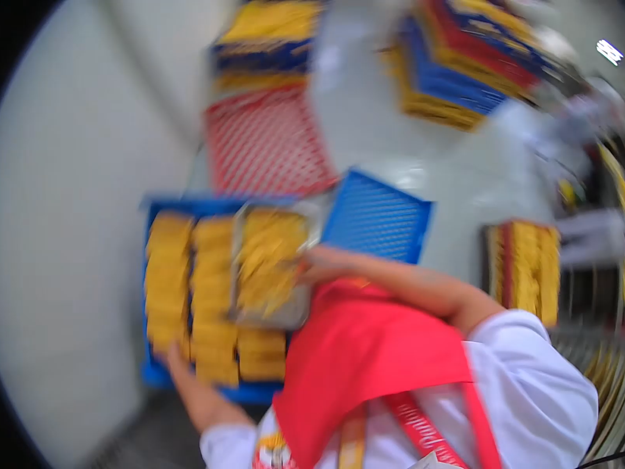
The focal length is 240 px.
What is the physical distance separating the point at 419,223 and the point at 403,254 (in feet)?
0.673

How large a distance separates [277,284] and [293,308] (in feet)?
0.240

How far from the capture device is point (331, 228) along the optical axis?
4.275 ft

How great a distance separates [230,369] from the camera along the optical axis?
0.561 m

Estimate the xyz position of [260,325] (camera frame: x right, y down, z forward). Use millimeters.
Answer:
(-140, 233, 582)

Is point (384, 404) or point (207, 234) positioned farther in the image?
point (207, 234)

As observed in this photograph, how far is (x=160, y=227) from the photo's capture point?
1.913 ft

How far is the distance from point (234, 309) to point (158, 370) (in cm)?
35.5

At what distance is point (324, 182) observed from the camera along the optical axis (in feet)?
4.237

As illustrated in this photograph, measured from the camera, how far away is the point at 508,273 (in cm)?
104.9

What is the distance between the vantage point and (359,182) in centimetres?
131.1

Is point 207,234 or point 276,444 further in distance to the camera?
point 207,234

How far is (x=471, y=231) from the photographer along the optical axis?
150.7cm

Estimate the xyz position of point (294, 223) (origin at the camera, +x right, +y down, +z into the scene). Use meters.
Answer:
(-0.046, -0.028, 0.602)

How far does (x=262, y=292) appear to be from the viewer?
1.930 ft

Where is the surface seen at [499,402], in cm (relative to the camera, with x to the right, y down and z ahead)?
(15.3, 14.4, 11.7)

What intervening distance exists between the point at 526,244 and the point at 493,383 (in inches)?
58.28

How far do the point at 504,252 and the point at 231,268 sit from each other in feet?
4.676

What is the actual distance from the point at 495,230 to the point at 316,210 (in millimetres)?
1102

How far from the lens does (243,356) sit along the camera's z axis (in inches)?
22.72
